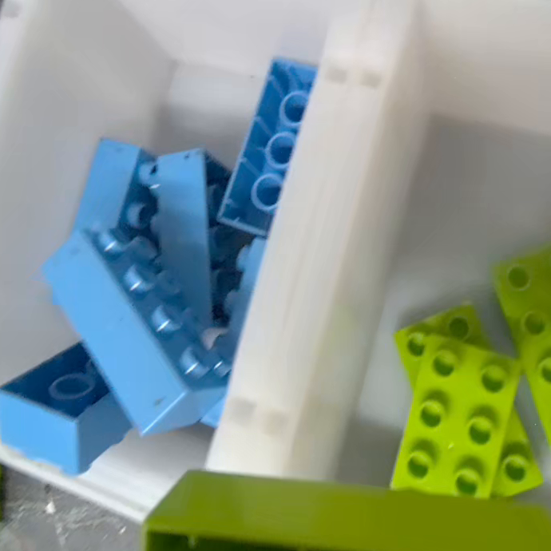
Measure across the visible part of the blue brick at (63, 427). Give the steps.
Actual span ≈ 3.7 cm
Edge pixels: (29, 371), (88, 467)
Span in the image = √((88 - 29)² + (467 - 371)²) = 113 px
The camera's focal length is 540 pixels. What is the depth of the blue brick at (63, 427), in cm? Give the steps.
Distance = focal length × actual span / span in the image = 540 × 3.7 / 113 = 17.7 cm
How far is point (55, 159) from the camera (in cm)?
19.4
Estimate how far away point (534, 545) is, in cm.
7.6
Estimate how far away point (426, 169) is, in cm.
21.0
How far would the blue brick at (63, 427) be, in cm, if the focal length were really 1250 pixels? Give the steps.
Distance = focal length × actual span / span in the image = 1250 × 3.7 / 113 = 40.9 cm
